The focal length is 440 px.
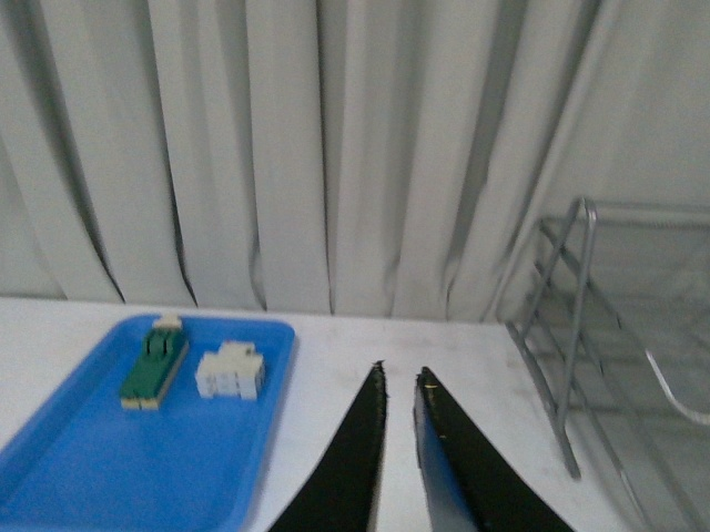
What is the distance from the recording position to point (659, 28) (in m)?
0.463

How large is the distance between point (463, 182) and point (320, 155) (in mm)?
184

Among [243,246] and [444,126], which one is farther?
[243,246]

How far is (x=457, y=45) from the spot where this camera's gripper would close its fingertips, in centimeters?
46.9

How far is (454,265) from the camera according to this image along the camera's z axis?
63.9cm

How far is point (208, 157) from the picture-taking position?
1.863ft

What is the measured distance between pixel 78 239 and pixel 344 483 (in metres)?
0.705

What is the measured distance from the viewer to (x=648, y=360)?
1.174 ft

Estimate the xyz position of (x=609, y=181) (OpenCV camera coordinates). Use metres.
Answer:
(0.321, -0.115, 0.553)

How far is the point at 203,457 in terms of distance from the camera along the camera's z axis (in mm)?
472

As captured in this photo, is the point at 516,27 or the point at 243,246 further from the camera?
the point at 243,246

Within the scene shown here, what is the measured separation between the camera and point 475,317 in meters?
0.686

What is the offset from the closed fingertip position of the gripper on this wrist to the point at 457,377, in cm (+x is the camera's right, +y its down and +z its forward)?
(13.0, 12.0, 49.4)

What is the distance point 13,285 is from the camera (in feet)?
2.353

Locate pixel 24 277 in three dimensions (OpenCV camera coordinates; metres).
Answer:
(-0.531, 0.008, 0.706)

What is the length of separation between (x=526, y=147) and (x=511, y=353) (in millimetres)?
291

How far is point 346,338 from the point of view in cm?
66.4

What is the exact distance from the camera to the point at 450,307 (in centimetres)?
67.7

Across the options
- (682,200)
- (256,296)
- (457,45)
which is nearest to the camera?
(457,45)

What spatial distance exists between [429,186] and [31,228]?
582 millimetres

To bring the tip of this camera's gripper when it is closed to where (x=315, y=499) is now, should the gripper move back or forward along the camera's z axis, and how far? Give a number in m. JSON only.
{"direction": "back", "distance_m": 0.040}

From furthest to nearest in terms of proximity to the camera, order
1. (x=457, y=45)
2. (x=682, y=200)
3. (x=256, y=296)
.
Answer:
(x=256, y=296) > (x=682, y=200) > (x=457, y=45)

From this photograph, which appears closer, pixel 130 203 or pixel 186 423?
pixel 186 423

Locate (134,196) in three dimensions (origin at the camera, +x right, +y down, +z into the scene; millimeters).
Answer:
(-300, -103, 600)

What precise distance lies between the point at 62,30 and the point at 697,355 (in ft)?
2.923

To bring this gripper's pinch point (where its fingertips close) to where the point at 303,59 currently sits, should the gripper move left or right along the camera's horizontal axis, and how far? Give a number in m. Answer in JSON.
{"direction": "left", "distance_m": 0.067}

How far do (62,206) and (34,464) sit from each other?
33.4 cm
